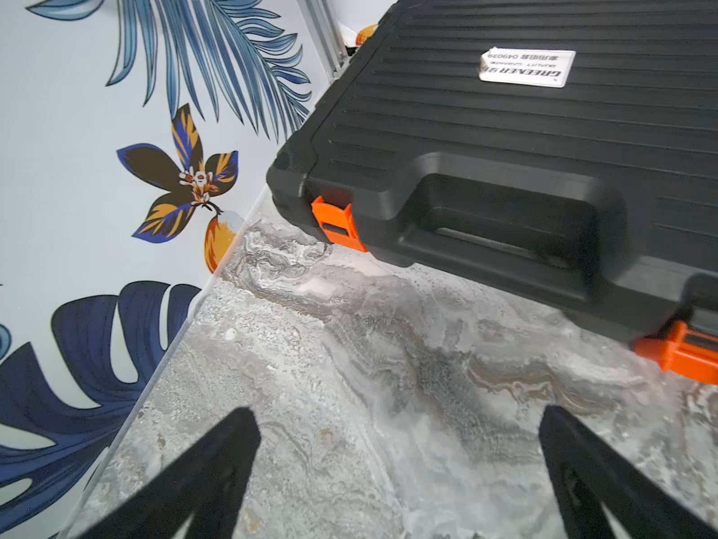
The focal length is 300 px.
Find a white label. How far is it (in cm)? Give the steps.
Pixel: (515, 66)
Edge pixels: (480, 63), (570, 69)
Span in the image = √((570 - 480)² + (69 - 63)²) = 90 px
Real span ≈ 6.4 cm
Distance = focal length · real span / span in the image = 300 · 6.4 / 90 = 21.3 cm
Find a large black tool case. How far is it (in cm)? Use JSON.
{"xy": [635, 195], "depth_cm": 15.3}
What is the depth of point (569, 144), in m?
0.178
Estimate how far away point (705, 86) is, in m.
0.176
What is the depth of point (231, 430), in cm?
8.4
